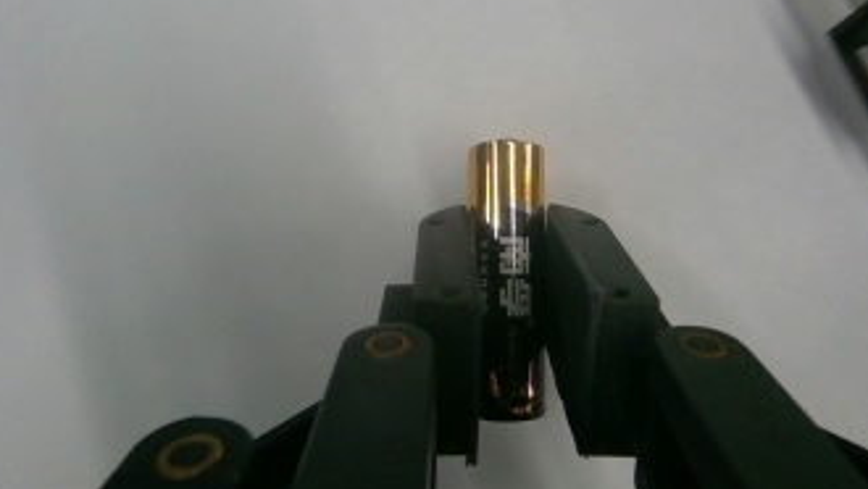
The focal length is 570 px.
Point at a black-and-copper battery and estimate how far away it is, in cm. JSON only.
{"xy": [506, 159], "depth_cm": 9.2}
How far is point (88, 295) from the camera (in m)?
0.131
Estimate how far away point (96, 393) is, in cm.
12.7
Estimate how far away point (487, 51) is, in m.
0.139
